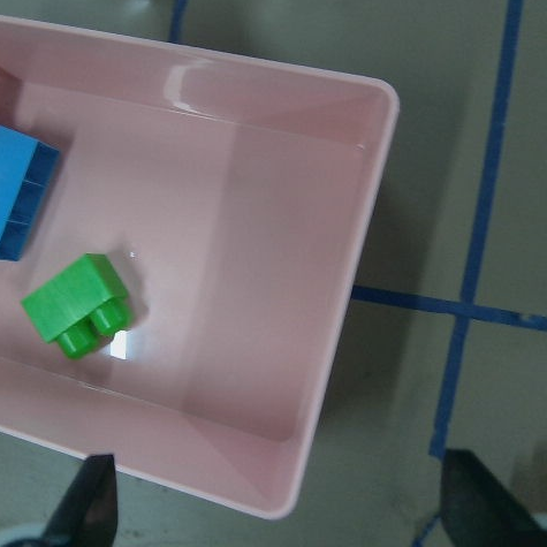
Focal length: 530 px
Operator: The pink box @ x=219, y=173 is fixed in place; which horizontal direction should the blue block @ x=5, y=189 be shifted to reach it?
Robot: Right.
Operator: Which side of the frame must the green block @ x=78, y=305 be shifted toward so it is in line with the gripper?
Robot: Right.
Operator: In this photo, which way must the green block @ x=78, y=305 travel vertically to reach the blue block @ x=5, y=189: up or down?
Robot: Up.
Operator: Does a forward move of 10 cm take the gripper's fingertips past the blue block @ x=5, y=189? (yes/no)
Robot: No.
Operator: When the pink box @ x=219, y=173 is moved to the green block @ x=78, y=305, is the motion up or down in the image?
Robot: Down.
